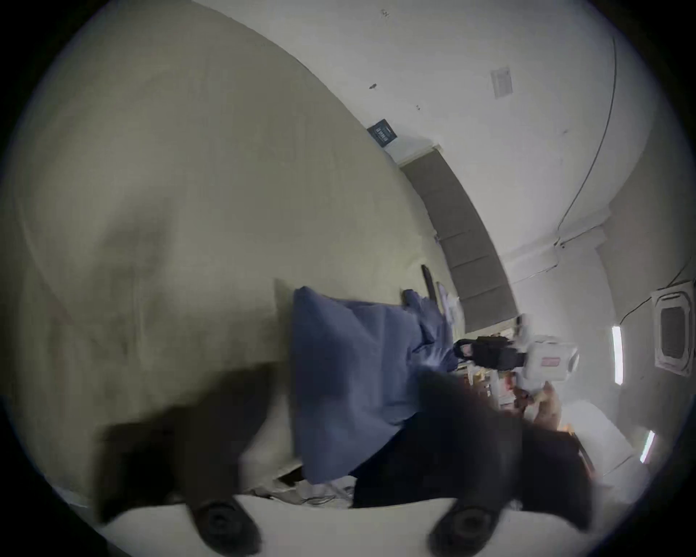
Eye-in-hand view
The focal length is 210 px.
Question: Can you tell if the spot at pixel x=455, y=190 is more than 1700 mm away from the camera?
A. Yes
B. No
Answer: B

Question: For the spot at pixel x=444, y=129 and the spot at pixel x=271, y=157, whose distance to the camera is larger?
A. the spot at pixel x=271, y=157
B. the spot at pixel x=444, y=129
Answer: B

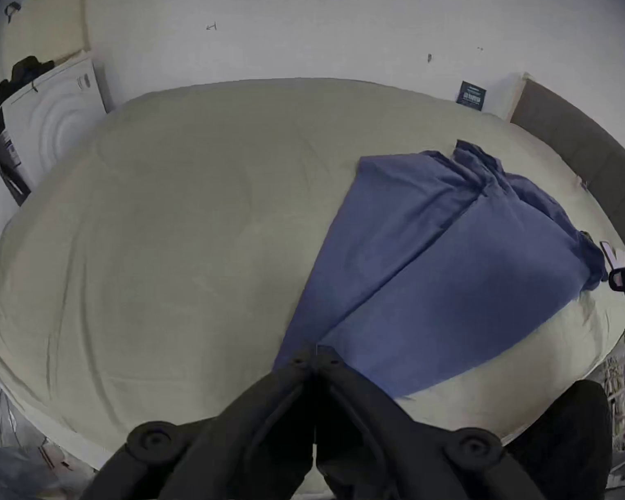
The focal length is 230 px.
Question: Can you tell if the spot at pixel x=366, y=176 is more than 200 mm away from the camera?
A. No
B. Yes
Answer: B

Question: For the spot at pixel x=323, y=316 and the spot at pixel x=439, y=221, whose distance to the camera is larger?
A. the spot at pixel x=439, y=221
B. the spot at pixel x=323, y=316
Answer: A

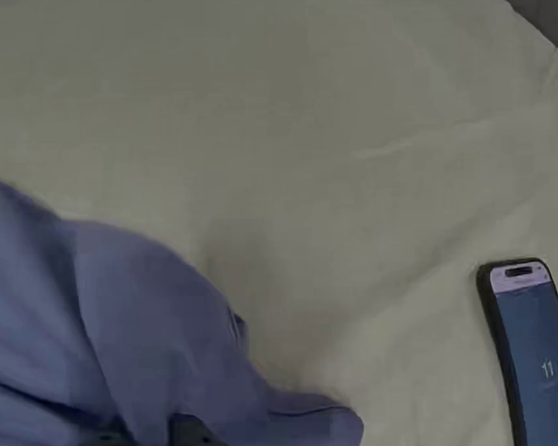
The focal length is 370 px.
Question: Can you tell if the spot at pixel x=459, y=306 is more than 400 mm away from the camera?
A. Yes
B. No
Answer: B

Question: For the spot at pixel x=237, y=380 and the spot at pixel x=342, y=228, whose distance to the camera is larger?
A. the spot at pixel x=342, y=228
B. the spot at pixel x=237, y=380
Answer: A

